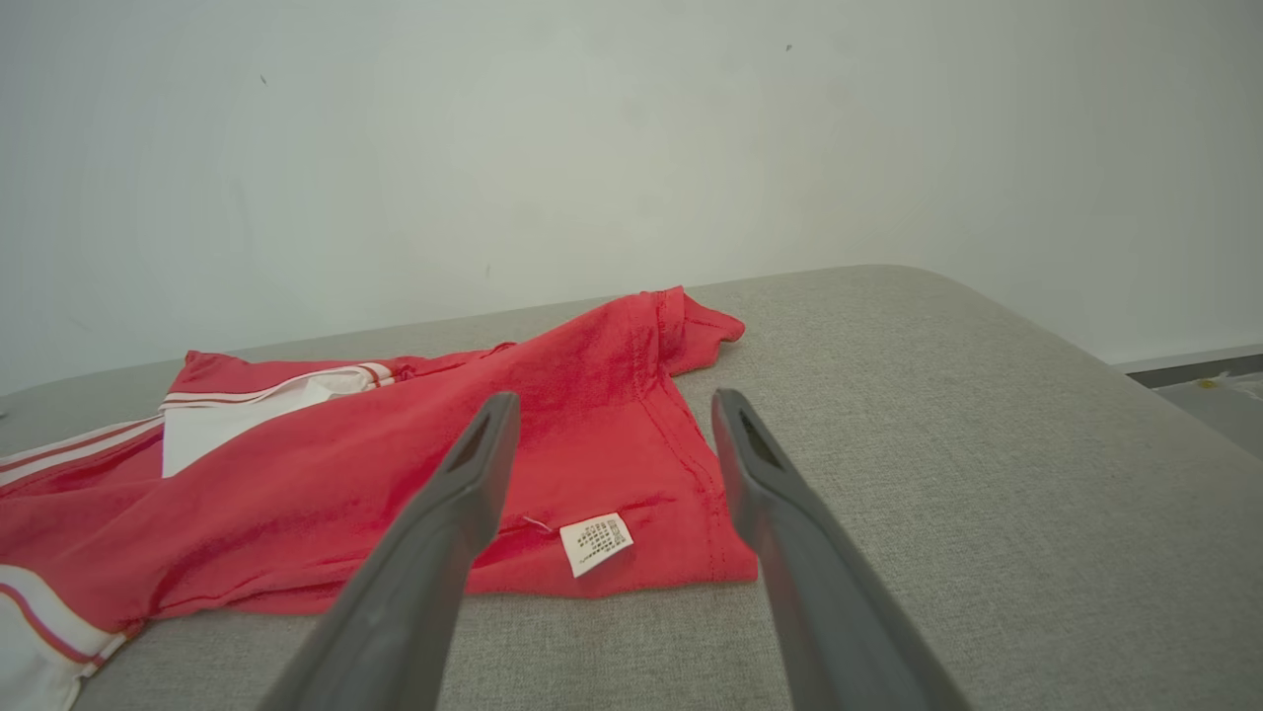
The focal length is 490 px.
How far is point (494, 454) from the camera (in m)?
0.091
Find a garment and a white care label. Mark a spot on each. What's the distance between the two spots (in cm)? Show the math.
Garment: pixel (230, 521), depth ~ 20.8 cm
White care label: pixel (594, 539), depth ~ 19.7 cm
Offset in the image plane ~ 16.2 cm
Depth offset = 20.8 - 19.7 = 1.1 cm
Straight-line distance = sqrt(offset in the image plane**2 + depth offset**2) = sqrt(16.2**2 + 1.1**2) = 16.2 cm
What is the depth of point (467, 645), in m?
0.183
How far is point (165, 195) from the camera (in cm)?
56.7
